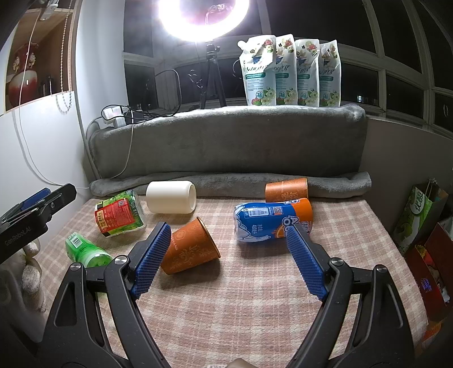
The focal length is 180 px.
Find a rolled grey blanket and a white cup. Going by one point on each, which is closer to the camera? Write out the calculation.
Rolled grey blanket: pixel (226, 141), depth ~ 40.5 cm
White cup: pixel (171, 197), depth ~ 34.4 cm
Comparison: 34.4 < 40.5
Closer to the camera: white cup
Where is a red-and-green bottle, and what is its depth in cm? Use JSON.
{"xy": [120, 216], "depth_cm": 28.4}
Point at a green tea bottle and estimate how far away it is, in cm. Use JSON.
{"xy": [86, 249], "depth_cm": 19.2}
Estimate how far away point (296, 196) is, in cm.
30.7
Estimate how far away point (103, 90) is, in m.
0.530
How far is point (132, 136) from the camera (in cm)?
43.5
